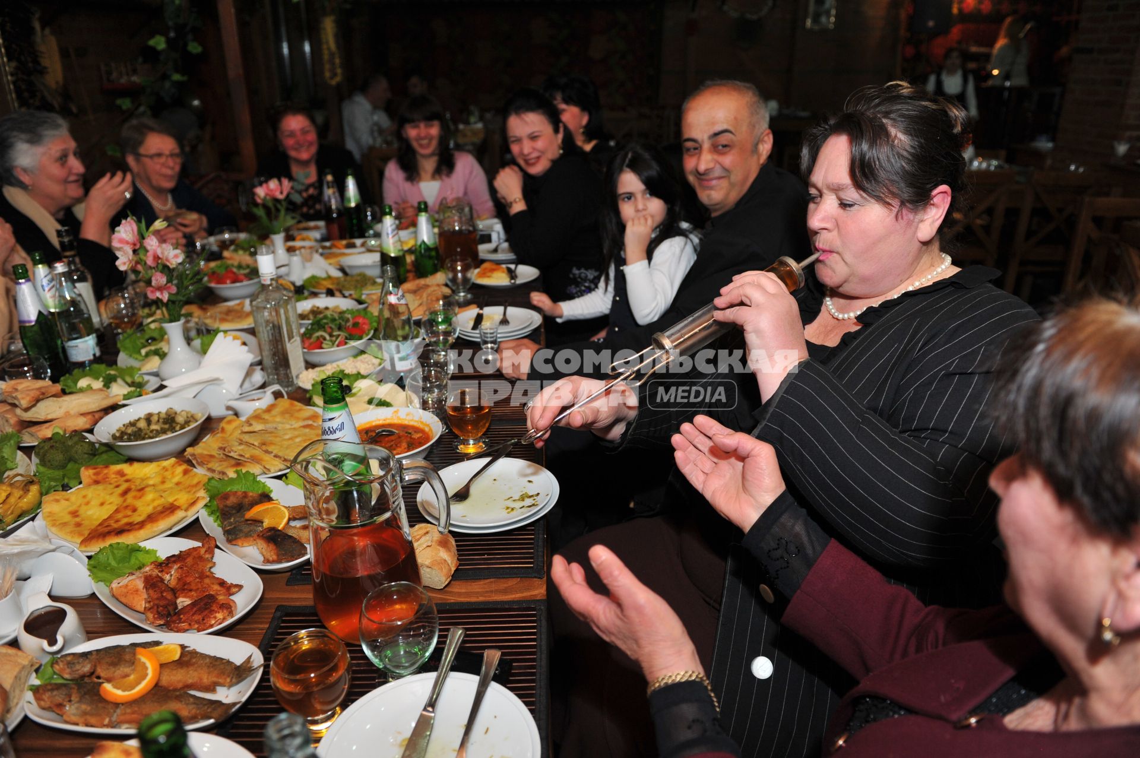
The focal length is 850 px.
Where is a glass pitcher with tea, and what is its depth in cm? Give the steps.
Pixel: (358, 525)
Endpoints: (349, 641), (367, 444)
Apparent size = sqrt((367 - 349)**2 + (641 - 444)**2) = 198 px
True size ~ 20.9 cm
Depth = focal length * true size / apparent size = 850 * 20.9 / 198 = 89.7 cm
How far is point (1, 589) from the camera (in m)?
0.910
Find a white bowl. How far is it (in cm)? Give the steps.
Pixel: (158, 443)
Endpoints: (95, 438), (209, 416)
Apparent size = sqrt((209 - 95)**2 + (438 - 416)**2) = 116 px
True size ~ 17.1 cm
Depth = focal length * true size / apparent size = 850 * 17.1 / 116 = 125.3 cm
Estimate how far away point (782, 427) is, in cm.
106.7
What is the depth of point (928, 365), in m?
1.099
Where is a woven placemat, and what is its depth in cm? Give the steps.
Pixel: (481, 635)
Endpoints: (217, 730), (545, 640)
Apparent size = sqrt((545 - 217)**2 + (730 - 640)**2) = 340 px
True size ~ 36.3 cm
Depth = focal length * true size / apparent size = 850 * 36.3 / 340 = 90.7 cm
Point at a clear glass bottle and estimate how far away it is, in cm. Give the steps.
Pixel: (276, 325)
Endpoints: (262, 245), (287, 391)
Apparent size = sqrt((287 - 262)**2 + (391 - 245)**2) = 148 px
True size ~ 25.9 cm
Depth = focal length * true size / apparent size = 850 * 25.9 / 148 = 148.8 cm
